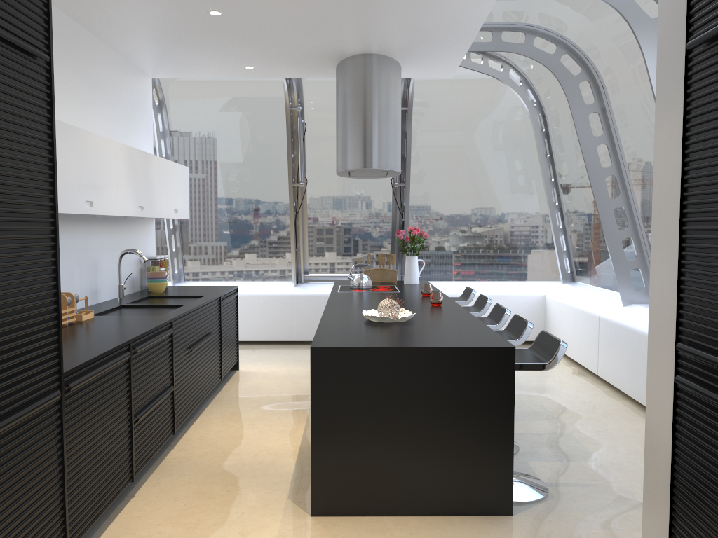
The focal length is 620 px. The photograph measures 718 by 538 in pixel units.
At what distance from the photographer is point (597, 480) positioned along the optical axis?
3.54 meters

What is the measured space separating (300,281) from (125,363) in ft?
16.0

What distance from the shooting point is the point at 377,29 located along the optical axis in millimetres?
4586

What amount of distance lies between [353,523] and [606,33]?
13.8 ft

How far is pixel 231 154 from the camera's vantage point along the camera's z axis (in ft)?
24.6

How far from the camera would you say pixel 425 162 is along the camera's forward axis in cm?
753

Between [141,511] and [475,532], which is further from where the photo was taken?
[141,511]

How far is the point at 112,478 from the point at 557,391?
3.81 meters

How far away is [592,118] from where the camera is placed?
6009 mm

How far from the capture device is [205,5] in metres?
4.09

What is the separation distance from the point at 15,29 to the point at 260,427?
10.1 feet

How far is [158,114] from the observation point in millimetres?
7247

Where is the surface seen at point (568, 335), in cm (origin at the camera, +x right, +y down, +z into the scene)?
(225, 71, 669)

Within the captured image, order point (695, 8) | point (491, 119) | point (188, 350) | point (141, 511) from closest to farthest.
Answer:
point (695, 8)
point (141, 511)
point (188, 350)
point (491, 119)

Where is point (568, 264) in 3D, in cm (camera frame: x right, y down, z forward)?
(267, -6, 794)

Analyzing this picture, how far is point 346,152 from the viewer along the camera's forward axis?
541cm

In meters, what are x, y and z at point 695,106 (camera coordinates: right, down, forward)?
(1.19, -0.57, 2.19)

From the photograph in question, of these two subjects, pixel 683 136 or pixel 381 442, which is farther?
pixel 381 442

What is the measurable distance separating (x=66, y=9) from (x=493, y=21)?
3.43 meters

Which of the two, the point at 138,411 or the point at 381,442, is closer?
the point at 381,442

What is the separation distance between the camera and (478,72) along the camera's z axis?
22.7 feet

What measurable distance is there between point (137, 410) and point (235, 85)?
4.69m

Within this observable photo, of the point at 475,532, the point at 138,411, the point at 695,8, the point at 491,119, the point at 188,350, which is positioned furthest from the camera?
the point at 491,119
